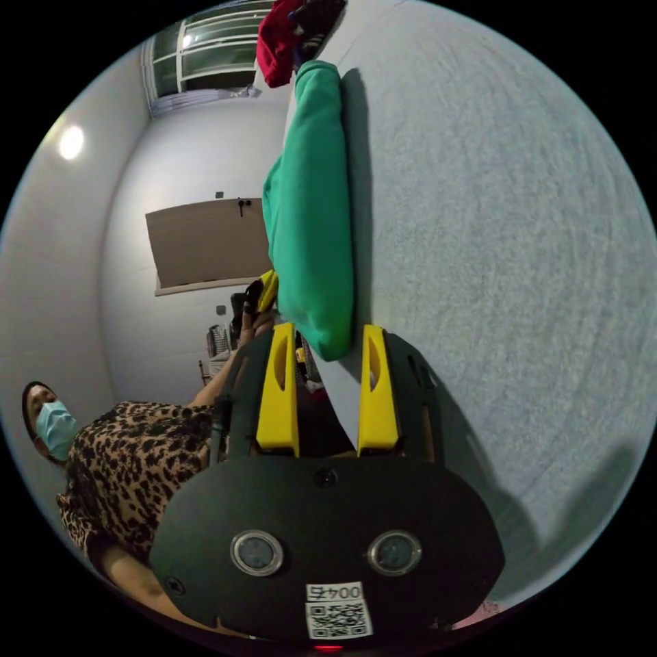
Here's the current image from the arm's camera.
Of the point at 455,337 and the point at 340,337, the one farther from the camera is the point at 340,337.
Checking the point at 354,176 against the point at 380,491, the one with less depth is the point at 380,491.
Seen from the camera, of the point at 393,444 and the point at 220,203 the further one is the point at 220,203.
The camera is separated from the point at 324,302 by 6.8 inches.
Taking depth into account, the point at 393,444 and the point at 340,337 are 5.2 inches apart.
